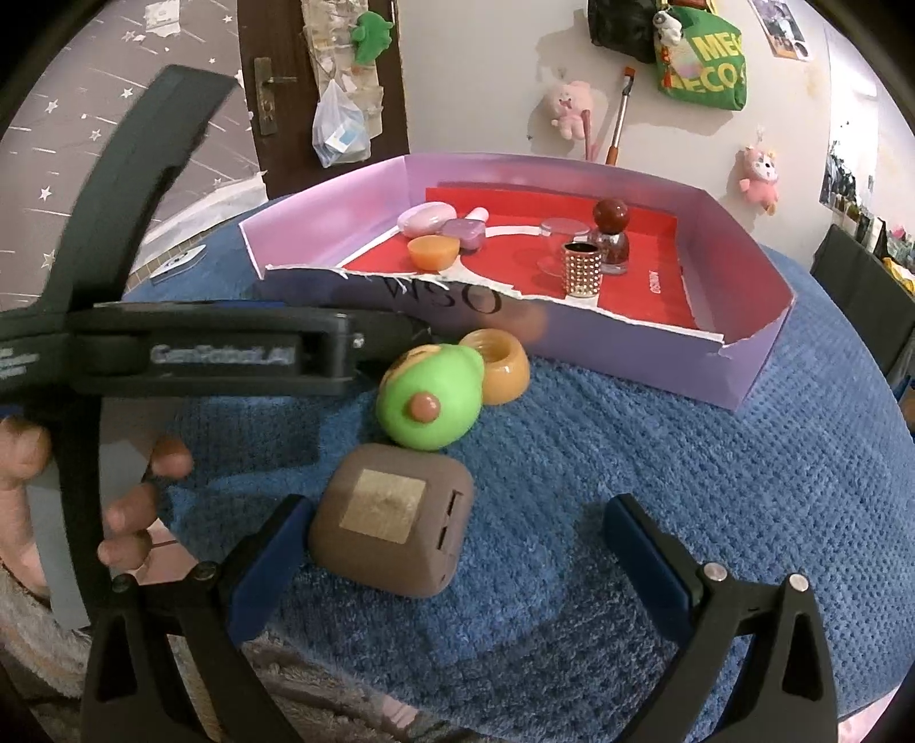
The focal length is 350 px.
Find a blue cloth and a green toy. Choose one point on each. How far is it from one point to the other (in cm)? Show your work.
Blue cloth: at (541, 643), depth: about 8.3 cm
Green toy: at (430, 395), depth: about 10.9 cm
Offset in the image plane: about 8.1 cm
Depth offset = 10.9 - 8.3 = 2.6 cm
Total distance = sqrt(offset in the image plane^2 + depth offset^2) = sqrt(8.1^2 + 2.6^2) = 8.5 cm
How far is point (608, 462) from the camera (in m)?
0.125
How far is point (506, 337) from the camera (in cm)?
15.4
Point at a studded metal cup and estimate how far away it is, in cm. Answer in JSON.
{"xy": [579, 256], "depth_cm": 18.7}
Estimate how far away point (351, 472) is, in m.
0.110
